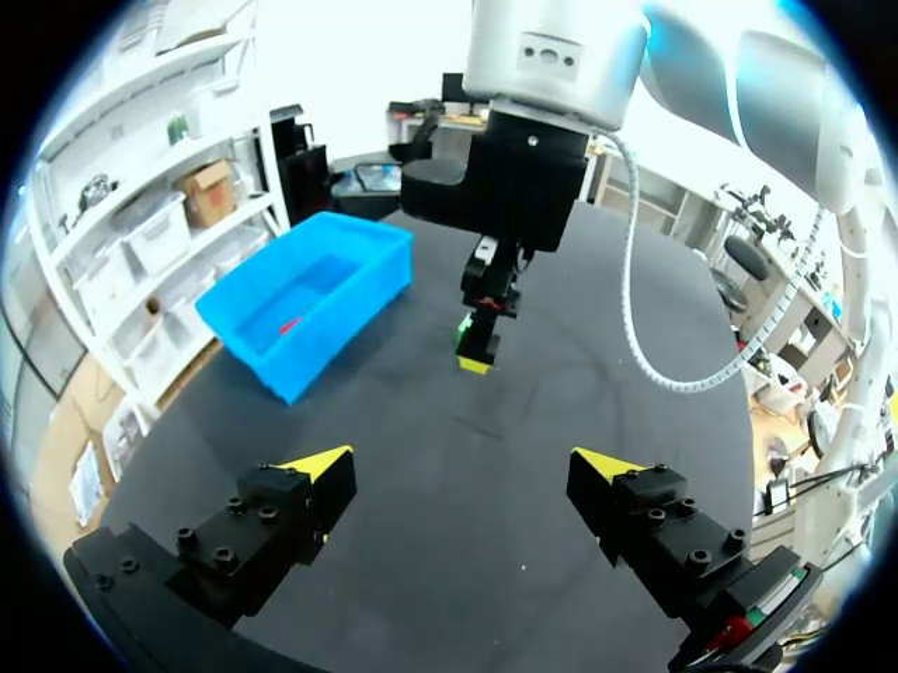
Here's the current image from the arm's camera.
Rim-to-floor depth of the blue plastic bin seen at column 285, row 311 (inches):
2.7 inches
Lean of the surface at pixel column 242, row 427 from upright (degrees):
90 deg
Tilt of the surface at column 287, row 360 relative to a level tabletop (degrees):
85 deg
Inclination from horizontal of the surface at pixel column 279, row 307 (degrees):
4 deg
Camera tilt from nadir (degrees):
43 deg
